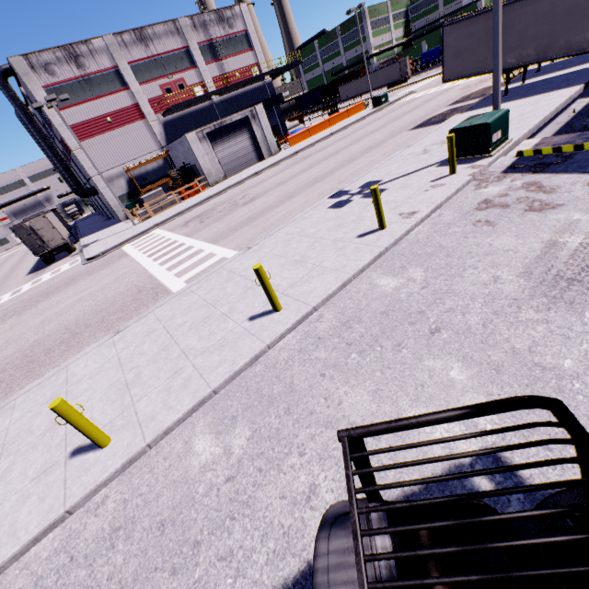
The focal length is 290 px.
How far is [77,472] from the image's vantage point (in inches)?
193

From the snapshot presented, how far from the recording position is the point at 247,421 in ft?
15.4

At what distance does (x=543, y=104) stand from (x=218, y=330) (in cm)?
1607

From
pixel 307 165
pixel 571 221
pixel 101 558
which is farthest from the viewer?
pixel 307 165

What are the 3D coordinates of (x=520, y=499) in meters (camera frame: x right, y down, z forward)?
(2.16, 1.96, 2.82)

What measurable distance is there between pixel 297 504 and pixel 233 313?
4.65 meters

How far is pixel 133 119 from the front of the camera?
30.7m

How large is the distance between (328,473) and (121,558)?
2.80 m

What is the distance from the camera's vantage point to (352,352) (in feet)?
16.8

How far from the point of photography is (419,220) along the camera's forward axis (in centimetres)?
790

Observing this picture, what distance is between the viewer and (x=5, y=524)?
4.56 m

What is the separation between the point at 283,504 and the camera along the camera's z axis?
3516 millimetres

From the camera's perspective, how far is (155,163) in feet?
107

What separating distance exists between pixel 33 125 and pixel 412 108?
37345 millimetres

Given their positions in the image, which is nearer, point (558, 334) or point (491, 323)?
point (558, 334)

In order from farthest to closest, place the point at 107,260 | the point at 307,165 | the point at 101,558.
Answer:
the point at 307,165 > the point at 107,260 > the point at 101,558

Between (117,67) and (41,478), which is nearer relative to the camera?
(41,478)

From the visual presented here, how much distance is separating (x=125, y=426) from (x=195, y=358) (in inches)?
67.2

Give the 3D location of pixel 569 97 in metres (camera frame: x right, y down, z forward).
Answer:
(11.21, -8.05, 12.02)

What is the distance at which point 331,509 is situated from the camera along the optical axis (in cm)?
224

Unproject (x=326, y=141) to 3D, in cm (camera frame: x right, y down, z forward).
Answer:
(310, -1498, 2880)

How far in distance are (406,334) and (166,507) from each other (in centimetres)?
438

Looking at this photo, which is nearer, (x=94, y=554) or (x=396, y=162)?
(x=94, y=554)
